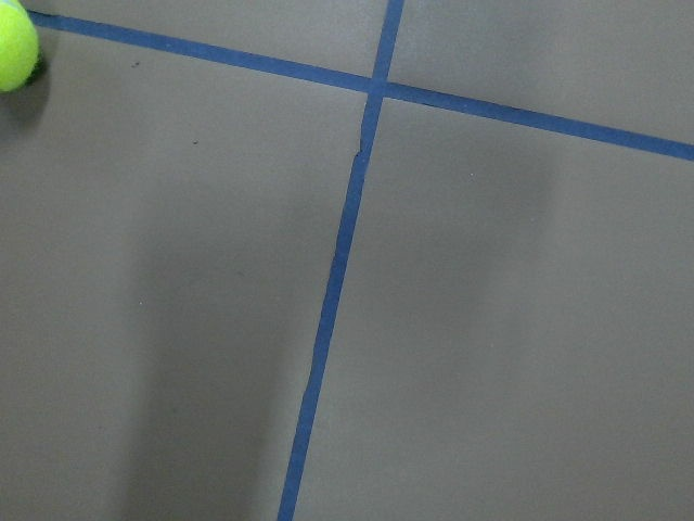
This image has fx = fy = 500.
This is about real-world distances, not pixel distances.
straight-line distance point (48, 240) to point (229, 253): 4.7 inches
point (189, 75) depth from viewpoint: 13.0 inches
point (48, 240) distance from lens: 13.0 inches
straight-line distance point (233, 395) to point (189, 75): 8.4 inches
real distance point (295, 317) to point (645, 213): 9.4 inches
camera depth of point (645, 213): 12.8 inches
point (229, 253) distance from viewpoint: 13.0 inches
